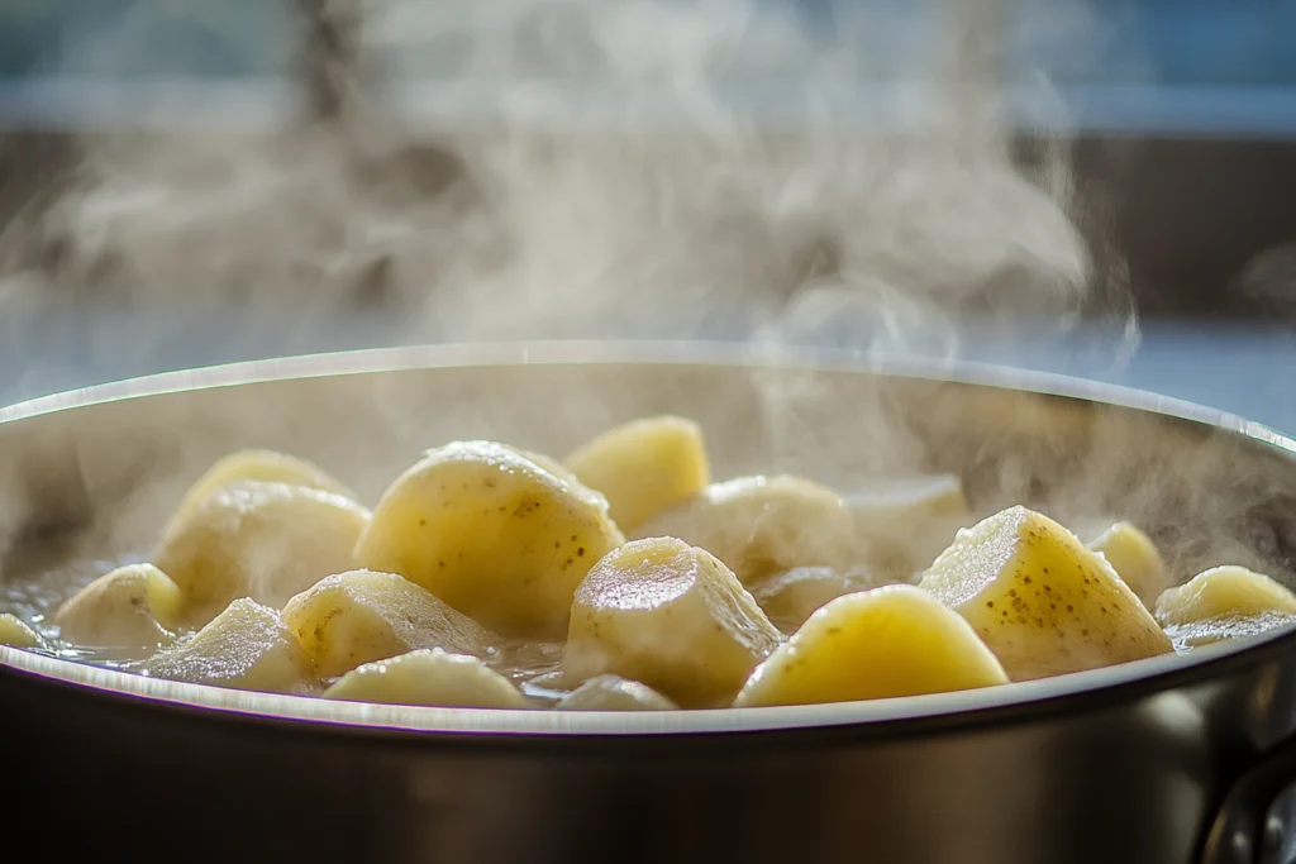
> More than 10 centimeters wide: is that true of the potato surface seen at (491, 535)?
nope
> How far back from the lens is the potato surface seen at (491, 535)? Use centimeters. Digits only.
49.3
